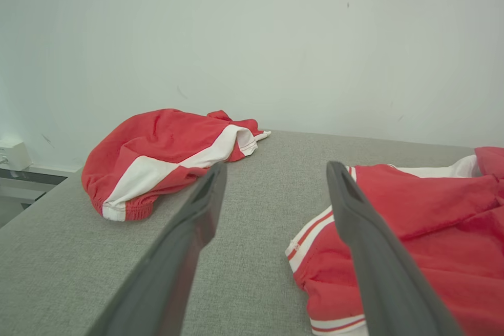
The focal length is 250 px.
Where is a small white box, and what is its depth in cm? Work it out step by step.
Location: (9, 154)
Edge pixels: (4, 138), (17, 169)
Span in the image = √((17 − 4)² + (169 − 138)²) = 34 px
Physical span ≈ 10.5 cm
Depth = focal length × physical span / span in the image = 250 × 10.5 / 34 = 77.2 cm
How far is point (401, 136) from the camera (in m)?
0.661
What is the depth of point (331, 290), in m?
0.178
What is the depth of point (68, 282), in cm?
20.6
